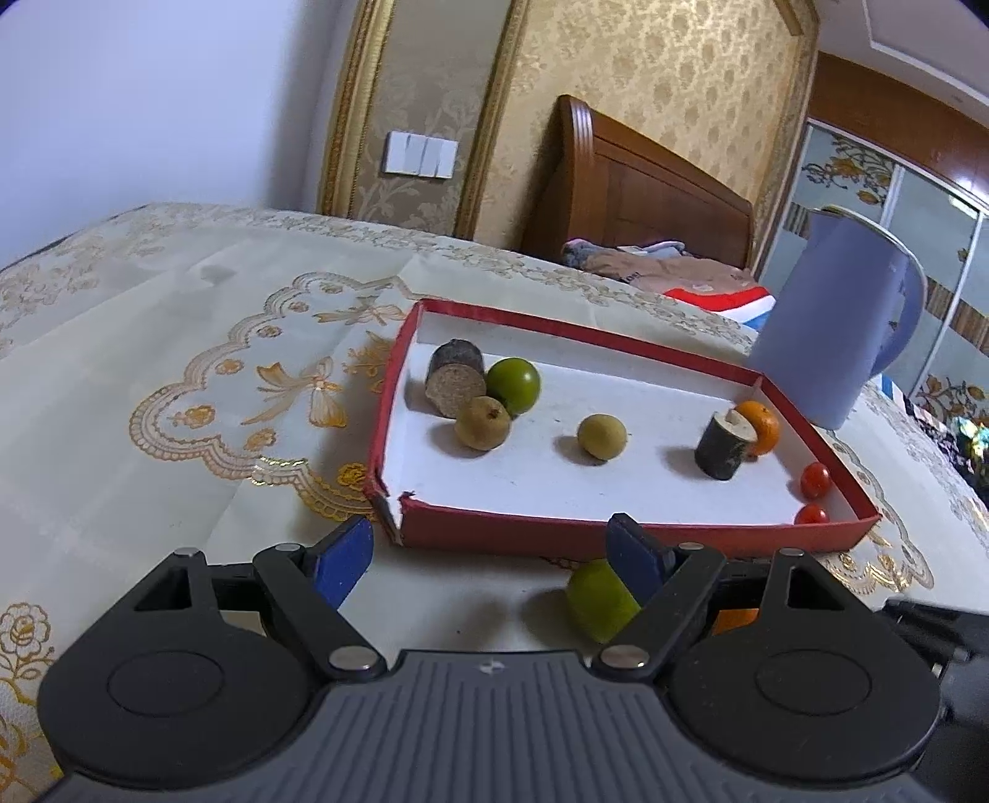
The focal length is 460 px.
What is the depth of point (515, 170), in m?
1.114
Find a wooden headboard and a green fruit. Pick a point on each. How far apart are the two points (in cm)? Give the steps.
Wooden headboard: pixel (616, 188), depth ≈ 127.0 cm
Green fruit: pixel (513, 380), depth ≈ 26.5 cm
Offset in the image plane ≈ 76.6 cm
Depth offset = 127.0 − 26.5 = 100.5 cm
Straight-line distance = √(offset in the image plane² + depth offset²) = √(76.6² + 100.5²) = 126.4 cm
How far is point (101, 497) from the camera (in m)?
0.149
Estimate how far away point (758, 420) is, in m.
0.296
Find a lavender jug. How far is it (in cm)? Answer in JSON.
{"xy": [826, 335], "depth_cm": 38.8}
